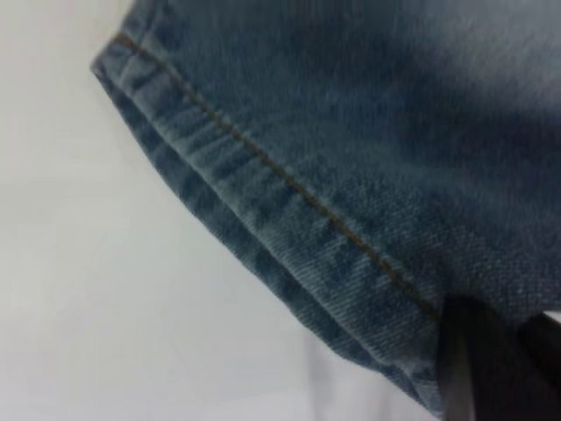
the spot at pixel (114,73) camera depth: 0.219 m
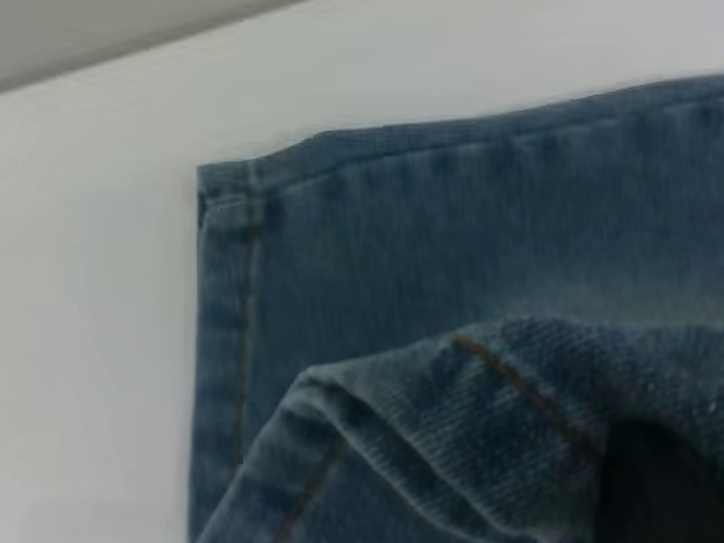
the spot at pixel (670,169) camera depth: 0.291 m
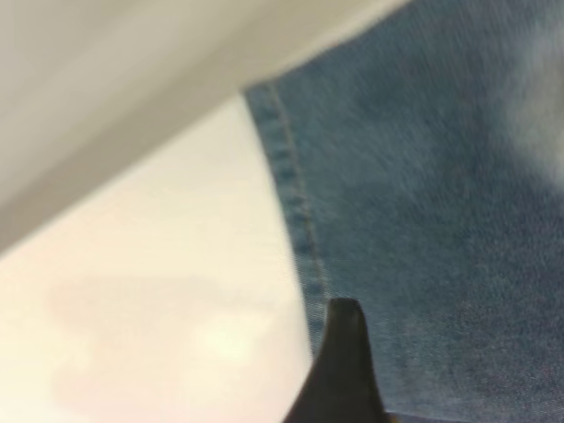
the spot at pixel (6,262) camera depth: 0.368 m
